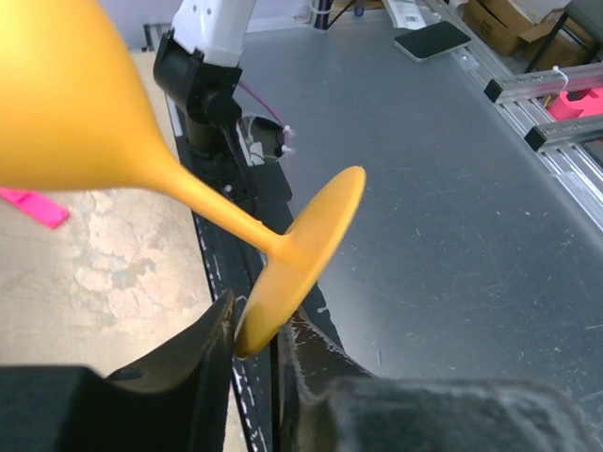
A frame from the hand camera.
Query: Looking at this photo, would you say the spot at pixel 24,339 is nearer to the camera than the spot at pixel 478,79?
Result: Yes.
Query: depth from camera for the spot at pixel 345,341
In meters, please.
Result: About 0.411 meters.
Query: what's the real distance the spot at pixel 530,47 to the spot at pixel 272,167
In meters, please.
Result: About 2.218 meters.
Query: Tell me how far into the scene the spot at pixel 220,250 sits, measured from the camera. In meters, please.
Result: About 0.453 meters.
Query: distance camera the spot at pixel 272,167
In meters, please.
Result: About 0.525 meters.
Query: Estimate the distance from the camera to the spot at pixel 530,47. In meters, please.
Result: About 2.160 meters.
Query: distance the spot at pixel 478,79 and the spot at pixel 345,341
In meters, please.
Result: About 0.536 meters.
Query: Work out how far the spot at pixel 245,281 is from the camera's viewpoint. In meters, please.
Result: About 0.435 meters.
